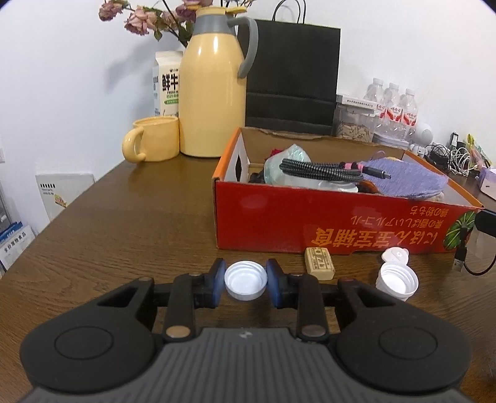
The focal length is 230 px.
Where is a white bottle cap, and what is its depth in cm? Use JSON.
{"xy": [246, 279], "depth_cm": 13.2}
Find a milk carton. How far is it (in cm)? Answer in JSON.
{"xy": [167, 83], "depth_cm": 44.8}
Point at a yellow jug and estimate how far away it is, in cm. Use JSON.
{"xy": [212, 102], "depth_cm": 39.5}
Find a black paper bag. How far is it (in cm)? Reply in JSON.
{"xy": [291, 74], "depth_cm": 49.0}
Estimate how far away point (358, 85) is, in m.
0.57
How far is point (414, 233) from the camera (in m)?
0.19
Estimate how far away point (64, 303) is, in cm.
13.9
